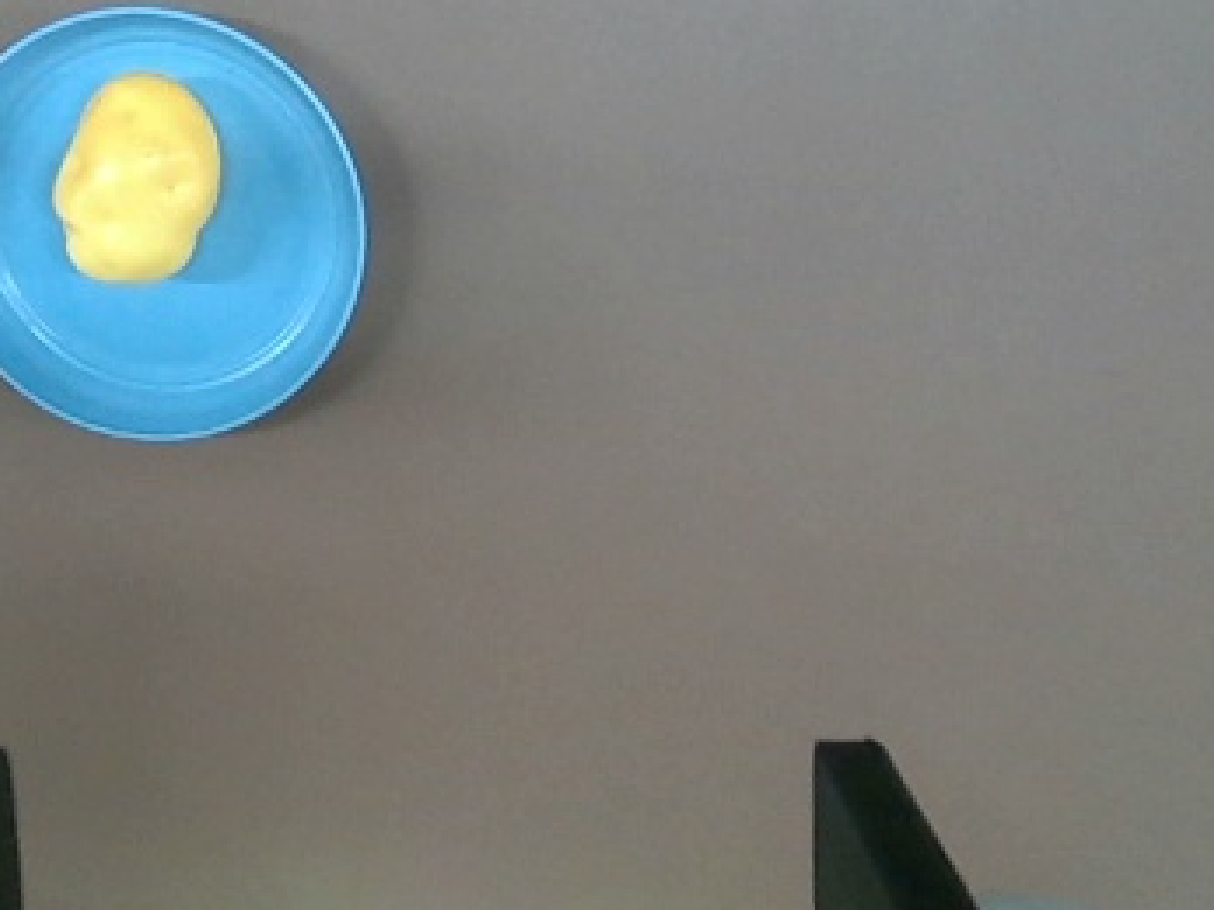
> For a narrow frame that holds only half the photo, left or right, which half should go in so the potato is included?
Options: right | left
left
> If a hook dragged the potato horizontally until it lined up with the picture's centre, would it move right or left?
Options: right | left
right
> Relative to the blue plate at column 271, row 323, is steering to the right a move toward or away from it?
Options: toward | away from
away from
